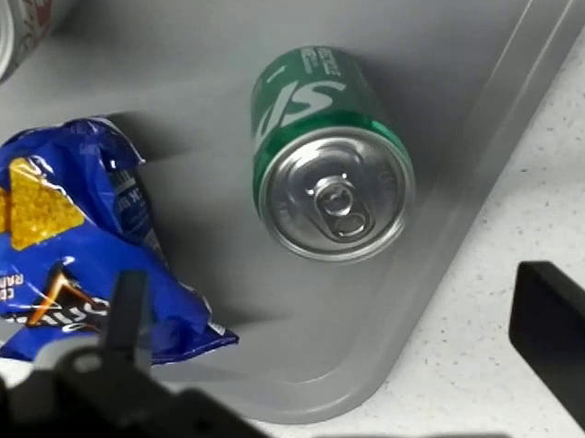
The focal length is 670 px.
Prompt: How wide is the green can where the fingers would close on it? Reply in plain English.
Response: About 52 millimetres across.

